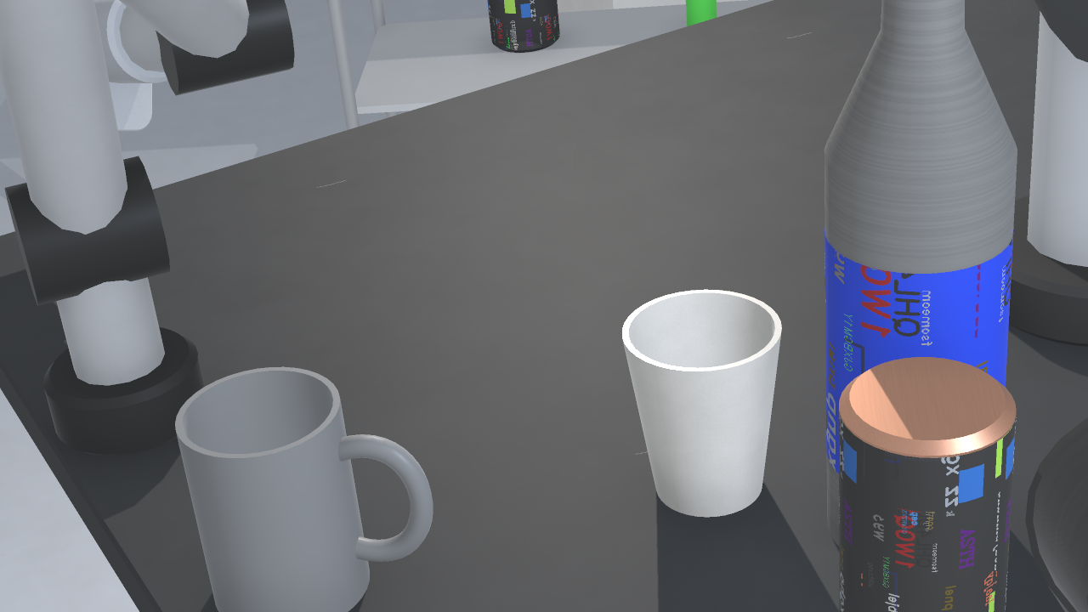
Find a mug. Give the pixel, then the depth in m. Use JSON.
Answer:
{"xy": [286, 495], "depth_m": 0.732}

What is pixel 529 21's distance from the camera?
6.069 ft

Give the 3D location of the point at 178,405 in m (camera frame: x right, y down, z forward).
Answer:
(-0.188, 0.051, 0.901)

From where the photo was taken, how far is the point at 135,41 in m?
1.008

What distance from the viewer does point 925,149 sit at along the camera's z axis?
67.1 centimetres

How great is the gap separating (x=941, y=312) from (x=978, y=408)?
56 millimetres

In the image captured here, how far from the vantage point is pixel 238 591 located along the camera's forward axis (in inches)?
29.87

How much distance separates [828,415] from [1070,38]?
226 millimetres

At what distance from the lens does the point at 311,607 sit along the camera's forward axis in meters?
0.762

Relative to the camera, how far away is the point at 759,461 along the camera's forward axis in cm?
80.9

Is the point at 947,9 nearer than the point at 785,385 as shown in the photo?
Yes

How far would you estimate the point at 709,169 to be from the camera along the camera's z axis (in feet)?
3.719

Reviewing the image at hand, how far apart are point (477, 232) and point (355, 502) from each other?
34.2 cm

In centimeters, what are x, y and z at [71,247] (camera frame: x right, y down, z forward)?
(-22.8, -2.8, 84.7)

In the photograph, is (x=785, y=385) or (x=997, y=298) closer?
(x=997, y=298)

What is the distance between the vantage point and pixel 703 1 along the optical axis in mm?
1860

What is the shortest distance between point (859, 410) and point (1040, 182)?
0.307 metres

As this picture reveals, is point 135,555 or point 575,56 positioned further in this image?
point 575,56
